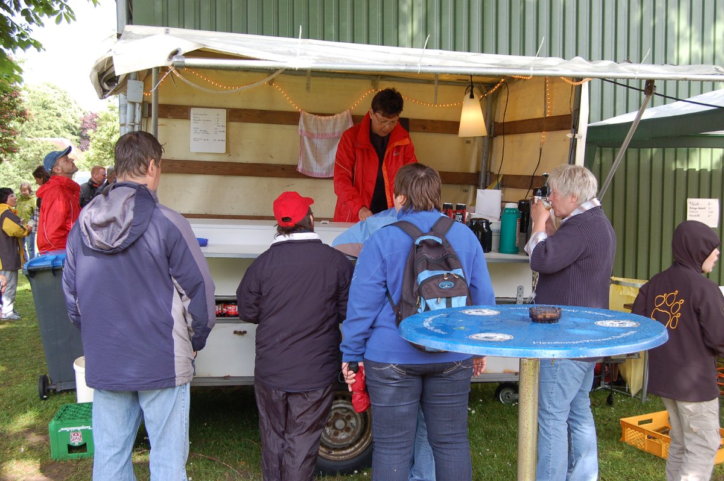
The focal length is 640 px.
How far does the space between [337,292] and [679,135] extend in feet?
13.9

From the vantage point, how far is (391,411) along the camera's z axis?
8.93 feet

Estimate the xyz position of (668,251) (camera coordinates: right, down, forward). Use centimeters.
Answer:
(396, 14, 826)

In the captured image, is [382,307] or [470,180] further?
[470,180]

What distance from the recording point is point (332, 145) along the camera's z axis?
623cm

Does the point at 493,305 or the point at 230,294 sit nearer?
the point at 493,305

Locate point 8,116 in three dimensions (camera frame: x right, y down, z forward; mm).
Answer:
(-10929, -3836, 19812)

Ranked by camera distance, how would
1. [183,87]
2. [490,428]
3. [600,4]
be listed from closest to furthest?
1. [490,428]
2. [183,87]
3. [600,4]

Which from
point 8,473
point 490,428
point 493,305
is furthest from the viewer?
point 490,428

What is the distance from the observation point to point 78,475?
3.88m

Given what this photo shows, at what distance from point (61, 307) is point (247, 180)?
201cm

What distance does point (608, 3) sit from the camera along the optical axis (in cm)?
806

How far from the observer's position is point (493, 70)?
3.33 meters

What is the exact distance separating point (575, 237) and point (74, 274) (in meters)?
2.24

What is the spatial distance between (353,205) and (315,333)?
77.7 inches

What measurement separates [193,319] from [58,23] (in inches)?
272

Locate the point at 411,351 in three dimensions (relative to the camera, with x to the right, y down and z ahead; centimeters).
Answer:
(21, 47, 269)

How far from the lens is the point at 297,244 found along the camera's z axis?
317 cm

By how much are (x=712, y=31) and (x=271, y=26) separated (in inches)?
228

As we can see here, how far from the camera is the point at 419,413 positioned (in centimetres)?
327

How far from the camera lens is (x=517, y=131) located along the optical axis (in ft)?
18.5

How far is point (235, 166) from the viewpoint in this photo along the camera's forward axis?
617 cm

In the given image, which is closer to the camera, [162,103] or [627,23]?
[162,103]
